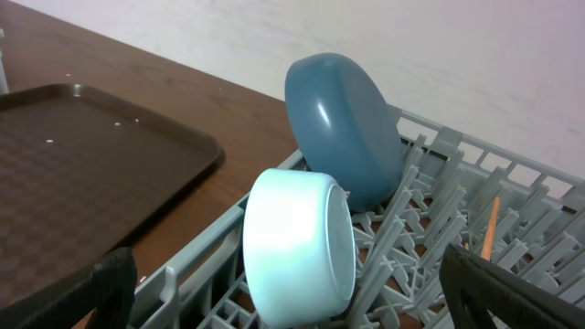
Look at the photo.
(1) how much further forward from the jaw tips to the bowl at (297, 247)
Give it in mm.
Solution: About 63 mm
(2) How far to the side of the end effector does the bowl at (297, 247) lie? Give it in mm.
Solution: 4 mm to the right
